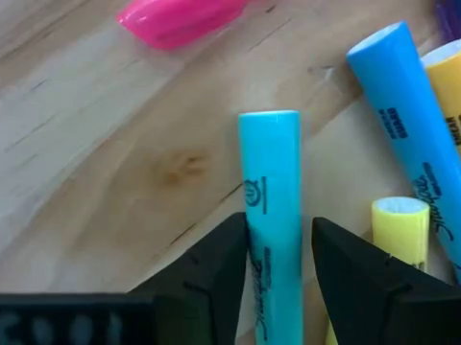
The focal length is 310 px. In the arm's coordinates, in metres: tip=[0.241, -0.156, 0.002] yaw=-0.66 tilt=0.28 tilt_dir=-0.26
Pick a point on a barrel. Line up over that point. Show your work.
Barrel: at (274, 254)
Where the gripper would land: (277, 229)
Error right in the picture ≈ -0.007 m
Error up in the picture ≈ -0.001 m
Picture right, in the arm's axes = (cos(yaw), sin(yaw)) = (cos(-0.66), sin(-0.66)) = (0.790, -0.613)
Picture up, in the arm's axes = (-sin(yaw), cos(yaw)) = (0.613, 0.790)
Move = error right × picture right + error up × picture up = -0.007 × (0.790, -0.613) + (-0.001) × (0.613, 0.790) = (-0.006, 0.004) m
Target = tip + move = (0.241, -0.156) + (-0.006, 0.004) = (0.235, -0.152) m
Distance to move = √((-0.006)² + 0.004²) = 0.007 m
Lined up before moving (within 0.02 m)? 0.007 < 0.02, so yes
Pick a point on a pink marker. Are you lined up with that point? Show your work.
Pink marker: at (179, 19)
Where the gripper would land: (277, 229)
Error right in the picture ≈ -0.031 m
Error up in the picture ≈ 0.066 m
Picture right, in the arm's axes = (cos(yaw), sin(yaw)) = (cos(-0.66), sin(-0.66)) = (0.790, -0.613)
Picture up, in the arm's axes = (-sin(yaw), cos(yaw)) = (0.613, 0.790)
Move = error right × picture right + error up × picture up = -0.031 × (0.790, -0.613) + 0.066 × (0.613, 0.790) = (0.016, 0.071) m
Target = tip + move = (0.241, -0.156) + (0.016, 0.071) = (0.257, -0.085) m
Distance to move = √(0.016² + 0.071²) = 0.073 m
Lined up (within 0.02 m)? 0.073 ≥ 0.02, so no
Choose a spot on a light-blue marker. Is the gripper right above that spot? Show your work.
Light-blue marker: at (269, 192)
Where the gripper would land: (277, 229)
Error right in the picture ≈ -0.008 m
Error up in the picture ≈ 0.019 m
Picture right, in the arm's axes = (cos(yaw), sin(yaw)) = (cos(-0.66), sin(-0.66)) = (0.790, -0.613)
Picture up, in the arm's axes = (-sin(yaw), cos(yaw)) = (0.613, 0.790)
Move = error right × picture right + error up × picture up = -0.008 × (0.790, -0.613) + 0.019 × (0.613, 0.790) = (0.005, 0.020) m
Target = tip + move = (0.241, -0.156) + (0.005, 0.020) = (0.246, -0.136) m
Distance to move = √(0.005² + 0.020²) = 0.021 m
Lined up (within 0.02 m)? 0.021 ≥ 0.02, so no
